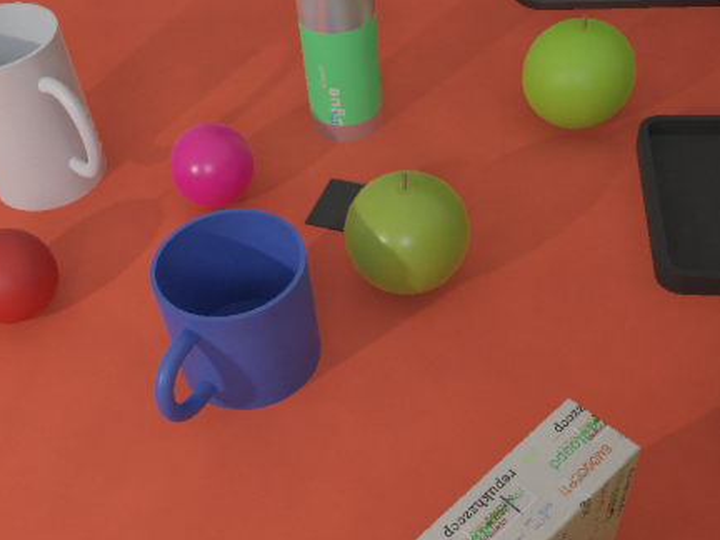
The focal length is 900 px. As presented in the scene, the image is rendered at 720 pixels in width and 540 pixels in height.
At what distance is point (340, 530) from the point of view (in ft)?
1.465

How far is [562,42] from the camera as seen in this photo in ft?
2.013

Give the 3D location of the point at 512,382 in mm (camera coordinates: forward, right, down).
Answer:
(504, 85, 63)

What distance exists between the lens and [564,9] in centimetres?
76.5

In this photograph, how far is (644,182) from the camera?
1.967 feet

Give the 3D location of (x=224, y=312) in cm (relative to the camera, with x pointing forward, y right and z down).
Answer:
(55.1, -8.3, 2.6)

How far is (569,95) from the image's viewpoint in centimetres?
61.3

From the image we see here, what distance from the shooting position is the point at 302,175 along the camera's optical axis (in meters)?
0.643

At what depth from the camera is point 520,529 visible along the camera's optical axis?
1.145 feet

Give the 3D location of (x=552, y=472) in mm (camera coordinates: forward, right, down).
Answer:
(366, 78, 83)

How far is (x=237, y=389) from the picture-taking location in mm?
489

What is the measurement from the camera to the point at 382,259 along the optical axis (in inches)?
20.26
